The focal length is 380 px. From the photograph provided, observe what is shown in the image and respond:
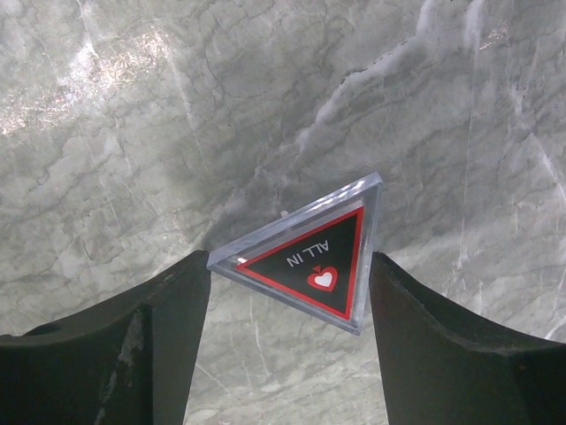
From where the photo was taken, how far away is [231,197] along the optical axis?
0.142 m

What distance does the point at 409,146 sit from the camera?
13.4 cm

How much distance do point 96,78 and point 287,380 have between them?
154 mm

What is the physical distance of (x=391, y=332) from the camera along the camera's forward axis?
106 mm

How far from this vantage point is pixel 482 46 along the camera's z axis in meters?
0.119

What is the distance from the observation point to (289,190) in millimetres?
141

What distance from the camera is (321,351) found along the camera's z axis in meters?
0.180

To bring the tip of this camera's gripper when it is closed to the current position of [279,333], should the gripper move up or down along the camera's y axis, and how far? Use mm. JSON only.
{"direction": "down", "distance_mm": 37}

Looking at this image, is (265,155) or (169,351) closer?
(169,351)

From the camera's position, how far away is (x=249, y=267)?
0.148 m

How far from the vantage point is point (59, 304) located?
16.4 cm

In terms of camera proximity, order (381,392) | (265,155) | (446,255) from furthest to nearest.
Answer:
(381,392), (446,255), (265,155)

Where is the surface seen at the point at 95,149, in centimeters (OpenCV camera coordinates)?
(-6.4, -2.2, 13.4)

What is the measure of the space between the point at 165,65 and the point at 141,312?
0.076 meters

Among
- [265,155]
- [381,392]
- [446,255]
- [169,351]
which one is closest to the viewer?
[169,351]

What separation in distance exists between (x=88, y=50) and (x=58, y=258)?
0.081 m

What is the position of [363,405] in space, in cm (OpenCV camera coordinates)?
(4.2, 10.2, 20.0)

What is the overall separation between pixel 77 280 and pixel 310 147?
0.108 meters

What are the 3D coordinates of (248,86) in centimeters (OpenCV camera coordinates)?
(-1.1, -4.1, 12.4)

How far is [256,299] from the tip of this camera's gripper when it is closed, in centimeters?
2.8

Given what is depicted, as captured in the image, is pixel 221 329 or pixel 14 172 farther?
pixel 221 329

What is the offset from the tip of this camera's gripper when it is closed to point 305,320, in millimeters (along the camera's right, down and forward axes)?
(8, 30, 22)

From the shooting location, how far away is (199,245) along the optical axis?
0.499 feet

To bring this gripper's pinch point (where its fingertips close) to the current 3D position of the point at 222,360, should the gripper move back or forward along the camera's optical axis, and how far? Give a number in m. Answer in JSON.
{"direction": "forward", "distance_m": 0.032}

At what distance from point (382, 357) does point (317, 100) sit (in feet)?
0.282

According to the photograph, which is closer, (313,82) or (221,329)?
(313,82)

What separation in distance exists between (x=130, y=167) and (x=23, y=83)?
4.0 cm
